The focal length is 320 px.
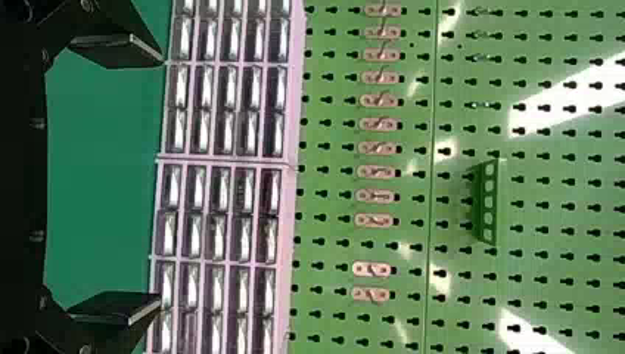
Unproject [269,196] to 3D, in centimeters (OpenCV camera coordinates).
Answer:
(-7.3, 2.8, 51.7)

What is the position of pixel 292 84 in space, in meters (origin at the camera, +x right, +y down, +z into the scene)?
(-0.038, -0.167, 0.560)

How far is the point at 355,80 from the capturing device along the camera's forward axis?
68.6cm

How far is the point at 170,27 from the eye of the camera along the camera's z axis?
54.4 centimetres

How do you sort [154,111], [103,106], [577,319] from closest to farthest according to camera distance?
[103,106]
[154,111]
[577,319]

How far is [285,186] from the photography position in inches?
20.58

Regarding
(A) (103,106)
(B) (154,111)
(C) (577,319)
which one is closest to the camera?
(A) (103,106)

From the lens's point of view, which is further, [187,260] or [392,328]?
[392,328]

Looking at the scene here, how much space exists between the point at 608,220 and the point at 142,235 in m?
0.86

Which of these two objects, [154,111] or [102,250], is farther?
[154,111]

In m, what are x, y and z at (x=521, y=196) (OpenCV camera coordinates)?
(0.417, 0.034, 0.637)

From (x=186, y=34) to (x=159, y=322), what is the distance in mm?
482

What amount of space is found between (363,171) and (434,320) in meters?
0.33

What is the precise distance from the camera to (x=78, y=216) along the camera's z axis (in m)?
0.37

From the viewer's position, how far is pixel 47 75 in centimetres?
32.4

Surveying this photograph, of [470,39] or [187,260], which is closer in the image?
[187,260]

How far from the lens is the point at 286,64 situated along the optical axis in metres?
0.53

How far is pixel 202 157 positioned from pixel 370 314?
1.470 feet

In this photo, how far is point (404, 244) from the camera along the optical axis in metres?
0.65

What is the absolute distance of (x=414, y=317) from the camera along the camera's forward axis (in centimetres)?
63.8

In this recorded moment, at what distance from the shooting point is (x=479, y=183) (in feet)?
2.06

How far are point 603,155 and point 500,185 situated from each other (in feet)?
0.85

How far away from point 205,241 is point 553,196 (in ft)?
2.20
